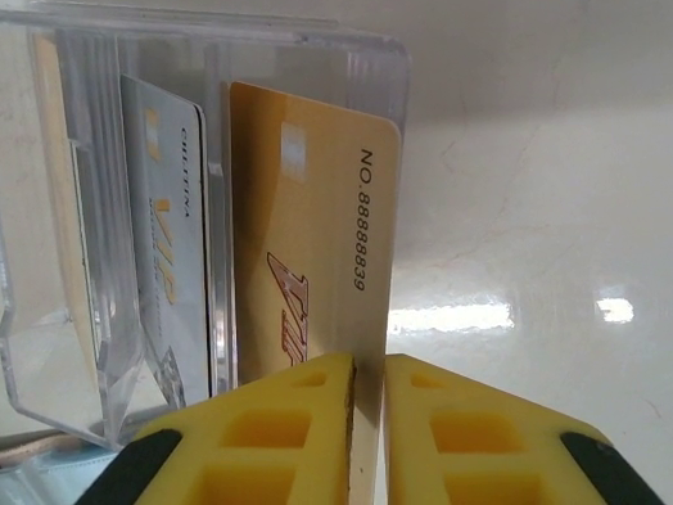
Input: In the direction the gripper is pointing, would moving 72 mm take the fingertips beyond the pale card at (166,235)?
Output: Yes.
Input: Which direction in the image should the pale card at (166,235) move to be in line with the gripper? Say right or left.
Output: Right.
Input: In terms of the image's left and right, which way does the orange-tan card at (320,235) go to reach the pale card at (166,235)?
Output: Left.
